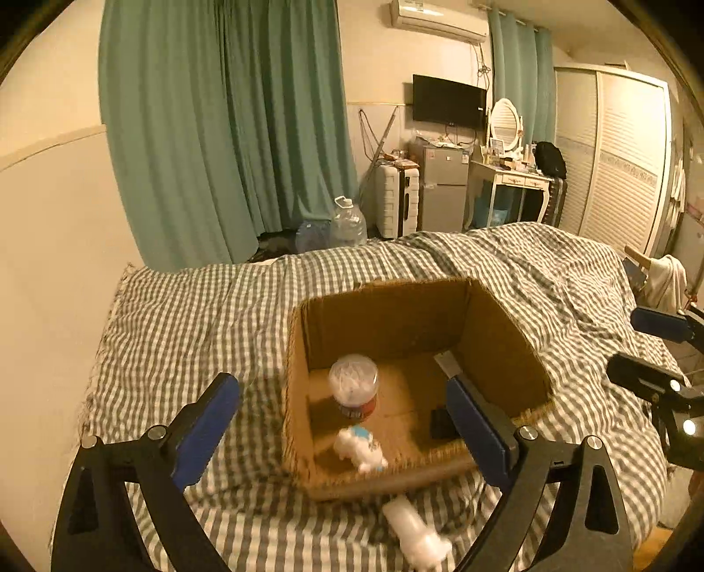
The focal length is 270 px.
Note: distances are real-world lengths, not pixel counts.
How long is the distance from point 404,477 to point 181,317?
533 millimetres

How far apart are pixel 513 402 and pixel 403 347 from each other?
20.0cm

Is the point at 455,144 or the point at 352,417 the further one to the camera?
the point at 455,144

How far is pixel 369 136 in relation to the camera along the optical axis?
1.965 meters

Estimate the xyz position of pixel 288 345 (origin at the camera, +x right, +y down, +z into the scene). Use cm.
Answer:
(-6.0, 5.0, 29.8)

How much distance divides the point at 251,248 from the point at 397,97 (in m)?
1.778

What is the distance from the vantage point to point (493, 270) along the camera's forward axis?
0.585 m

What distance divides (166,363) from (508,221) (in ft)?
9.584

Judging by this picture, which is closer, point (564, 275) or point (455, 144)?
point (564, 275)

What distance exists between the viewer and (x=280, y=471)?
0.956 feet

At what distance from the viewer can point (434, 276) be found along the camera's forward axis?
57.9 centimetres

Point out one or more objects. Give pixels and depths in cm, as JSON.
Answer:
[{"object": "bed", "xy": [184, 317], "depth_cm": 52.1}]

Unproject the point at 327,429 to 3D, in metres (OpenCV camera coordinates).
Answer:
(-0.022, 0.182, 0.354)

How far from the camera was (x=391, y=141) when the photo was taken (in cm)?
200.1

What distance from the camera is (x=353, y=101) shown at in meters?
1.785

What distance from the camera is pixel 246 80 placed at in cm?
155.7

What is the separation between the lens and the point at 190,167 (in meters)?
1.105

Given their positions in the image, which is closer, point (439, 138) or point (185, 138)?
point (185, 138)
